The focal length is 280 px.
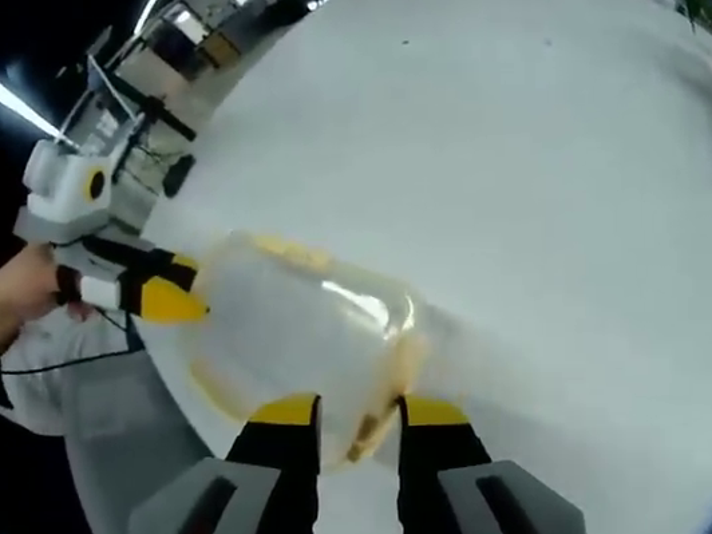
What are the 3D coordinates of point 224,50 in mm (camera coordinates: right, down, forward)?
(-2039, -3355, 3085)

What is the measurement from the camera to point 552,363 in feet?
0.481

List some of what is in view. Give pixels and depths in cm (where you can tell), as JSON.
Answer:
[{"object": "container", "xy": [284, 321]}, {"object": "table", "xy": [565, 174], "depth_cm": 17.9}]

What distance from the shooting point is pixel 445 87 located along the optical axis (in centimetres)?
26.7

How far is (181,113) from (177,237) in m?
4.253

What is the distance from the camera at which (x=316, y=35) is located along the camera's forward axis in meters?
0.511

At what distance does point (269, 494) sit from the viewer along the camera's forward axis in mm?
46

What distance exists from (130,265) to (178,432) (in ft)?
0.745

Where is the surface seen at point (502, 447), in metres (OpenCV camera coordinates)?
(0.097, 0.120, 0.141)

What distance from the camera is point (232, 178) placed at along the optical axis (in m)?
0.386

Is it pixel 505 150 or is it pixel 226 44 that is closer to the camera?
pixel 505 150

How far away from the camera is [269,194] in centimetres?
32.5

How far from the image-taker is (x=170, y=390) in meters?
0.297

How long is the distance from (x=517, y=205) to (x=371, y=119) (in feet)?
0.633

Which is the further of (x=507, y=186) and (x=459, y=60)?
(x=459, y=60)

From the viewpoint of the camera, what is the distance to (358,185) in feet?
0.880

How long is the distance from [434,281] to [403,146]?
0.142 m
